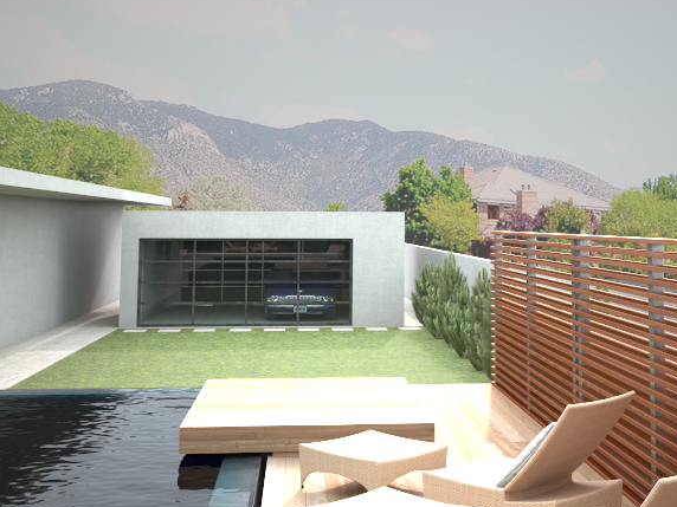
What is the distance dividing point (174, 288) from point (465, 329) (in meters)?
8.94

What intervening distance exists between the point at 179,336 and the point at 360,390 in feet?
46.4

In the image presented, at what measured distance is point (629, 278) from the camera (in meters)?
7.00

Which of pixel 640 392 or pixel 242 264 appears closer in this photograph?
pixel 640 392

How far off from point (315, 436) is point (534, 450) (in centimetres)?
270

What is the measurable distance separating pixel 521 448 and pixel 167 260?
59.1ft

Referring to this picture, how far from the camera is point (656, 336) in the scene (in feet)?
21.3

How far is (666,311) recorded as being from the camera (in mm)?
6284

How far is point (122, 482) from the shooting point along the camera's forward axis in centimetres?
781

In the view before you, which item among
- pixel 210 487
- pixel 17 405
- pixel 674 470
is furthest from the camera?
pixel 17 405

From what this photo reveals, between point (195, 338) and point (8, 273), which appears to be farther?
point (195, 338)

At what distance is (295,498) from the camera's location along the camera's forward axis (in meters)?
7.30

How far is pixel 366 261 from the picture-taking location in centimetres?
2587

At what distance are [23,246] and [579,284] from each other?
16487 millimetres

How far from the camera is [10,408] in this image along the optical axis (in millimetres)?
10881

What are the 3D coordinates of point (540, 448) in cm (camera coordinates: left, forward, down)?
(-115, 605, 110)

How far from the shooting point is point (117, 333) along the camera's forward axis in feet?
80.2

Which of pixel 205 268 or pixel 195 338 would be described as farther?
pixel 205 268

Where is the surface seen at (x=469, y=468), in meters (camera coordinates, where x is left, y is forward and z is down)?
(-0.84, 6.87, 1.36)

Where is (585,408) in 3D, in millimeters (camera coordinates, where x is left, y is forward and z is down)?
(-1396, 5989, 871)

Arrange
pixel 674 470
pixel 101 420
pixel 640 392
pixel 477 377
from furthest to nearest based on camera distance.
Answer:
pixel 477 377, pixel 101 420, pixel 640 392, pixel 674 470

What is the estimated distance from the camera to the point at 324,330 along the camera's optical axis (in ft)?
82.4

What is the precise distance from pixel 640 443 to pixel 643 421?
0.22 metres
